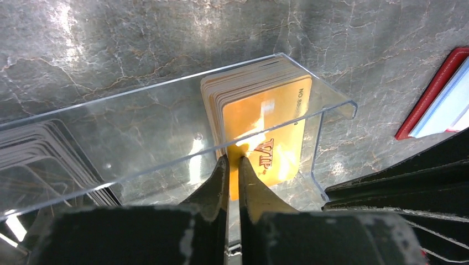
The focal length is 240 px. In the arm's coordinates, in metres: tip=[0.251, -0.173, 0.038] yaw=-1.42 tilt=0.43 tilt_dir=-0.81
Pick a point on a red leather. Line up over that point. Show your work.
Red leather: at (458, 55)
Spot straight below the gripper: (220, 134)
Gap right in the image ≈ 0.221 m
Gap up in the image ≈ 0.033 m
Image right, in the arm's axes = (cos(yaw), sin(yaw)) = (cos(-1.42), sin(-1.42)) = (0.150, -0.989)
Image up, in the arm's axes = (-sin(yaw), cos(yaw)) = (0.989, 0.150)
Move = gap right · image right + gap up · image up = 0.221 · (0.150, -0.989) + 0.033 · (0.989, 0.150) = (0.066, -0.214) m
New position = tip + move = (0.251, -0.173) + (0.066, -0.214) = (0.317, -0.387) m
Distance to move = √(0.066² + (-0.214)²) = 0.224 m
Lined up before the move (within 0.02 m)? 0.224 ≥ 0.02, so no
